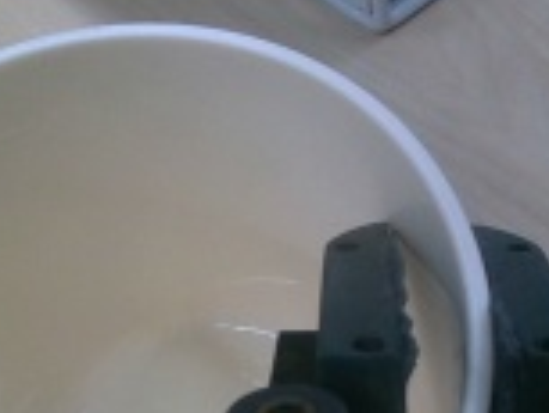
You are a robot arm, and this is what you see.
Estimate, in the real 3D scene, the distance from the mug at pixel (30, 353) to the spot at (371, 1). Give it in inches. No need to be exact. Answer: Roughly 5 inches in a straight line.
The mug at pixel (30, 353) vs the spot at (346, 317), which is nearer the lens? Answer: The spot at (346, 317) is closest.
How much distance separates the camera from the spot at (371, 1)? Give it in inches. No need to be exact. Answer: 8 inches, roughly.
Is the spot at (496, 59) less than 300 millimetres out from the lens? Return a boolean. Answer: true
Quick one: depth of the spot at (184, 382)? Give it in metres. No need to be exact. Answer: It's roughly 0.18 metres from the lens.
